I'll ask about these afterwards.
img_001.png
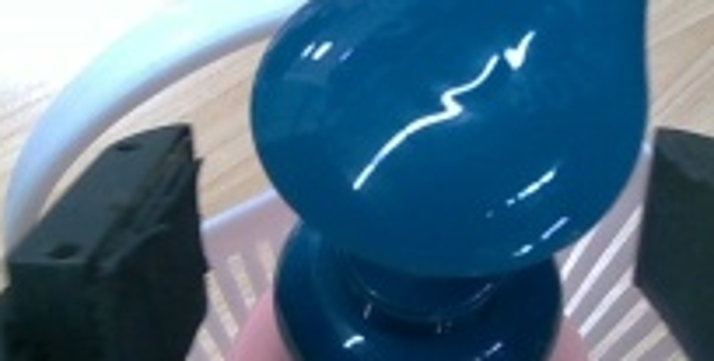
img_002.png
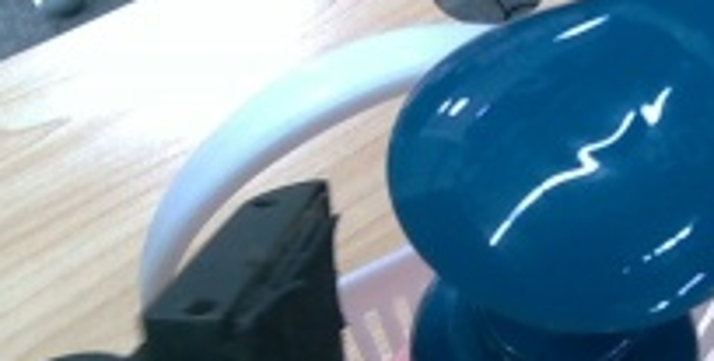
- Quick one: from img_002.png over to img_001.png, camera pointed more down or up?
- Down
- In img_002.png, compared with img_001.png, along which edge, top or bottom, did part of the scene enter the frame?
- Top
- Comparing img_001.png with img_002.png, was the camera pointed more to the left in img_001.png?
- No
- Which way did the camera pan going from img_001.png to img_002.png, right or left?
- Left
